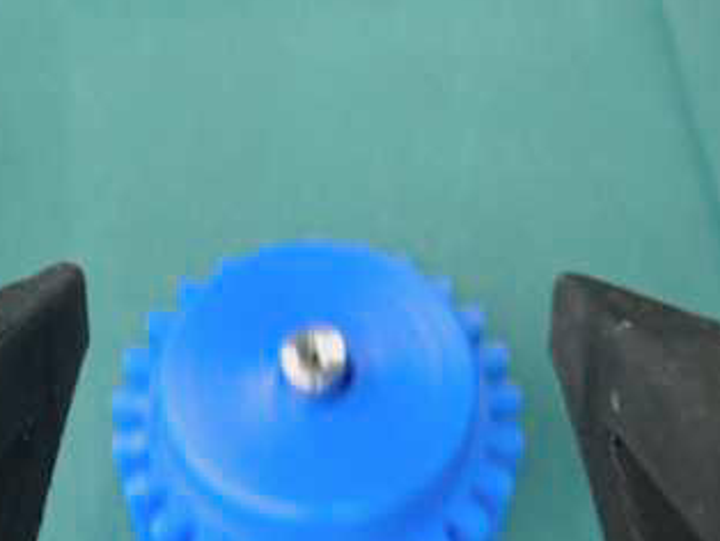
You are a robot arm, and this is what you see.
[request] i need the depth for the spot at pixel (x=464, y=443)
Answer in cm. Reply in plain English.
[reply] That's 27.2 cm.
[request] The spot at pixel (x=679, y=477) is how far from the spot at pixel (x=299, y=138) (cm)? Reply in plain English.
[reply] Straight line: 24.4 cm.
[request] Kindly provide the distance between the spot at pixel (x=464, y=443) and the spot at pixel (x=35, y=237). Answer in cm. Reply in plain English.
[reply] 12.3 cm or so.
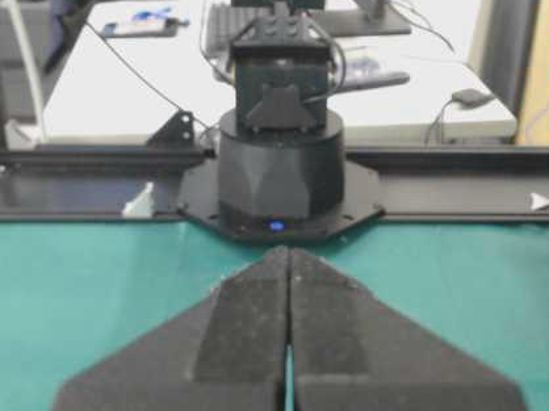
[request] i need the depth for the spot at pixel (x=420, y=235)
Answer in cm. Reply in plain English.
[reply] That's 81.1 cm.
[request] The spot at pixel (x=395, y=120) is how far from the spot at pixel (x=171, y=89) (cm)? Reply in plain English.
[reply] Straight line: 31.9 cm.
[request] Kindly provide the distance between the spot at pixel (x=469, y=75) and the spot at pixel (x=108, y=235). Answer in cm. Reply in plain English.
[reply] 70.7 cm or so.
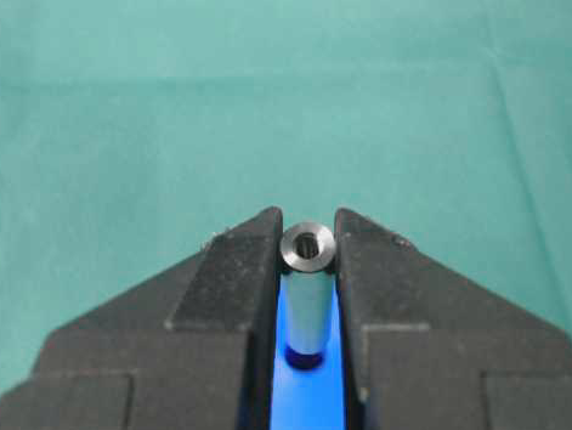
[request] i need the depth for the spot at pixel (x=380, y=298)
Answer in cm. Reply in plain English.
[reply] That's 10.7 cm.
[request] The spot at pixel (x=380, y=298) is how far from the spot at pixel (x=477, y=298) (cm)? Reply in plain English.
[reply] Straight line: 1.3 cm.
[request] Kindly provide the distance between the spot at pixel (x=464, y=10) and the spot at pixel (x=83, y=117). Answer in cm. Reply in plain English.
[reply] 18.7 cm or so.
